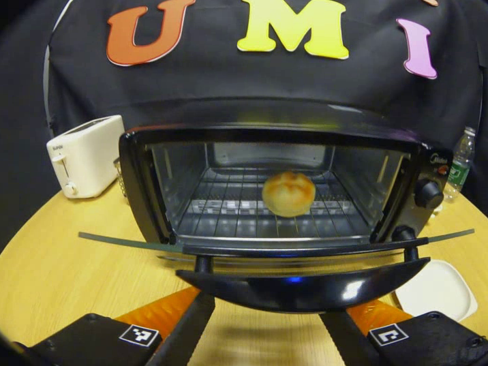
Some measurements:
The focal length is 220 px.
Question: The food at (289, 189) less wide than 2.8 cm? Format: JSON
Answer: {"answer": false}

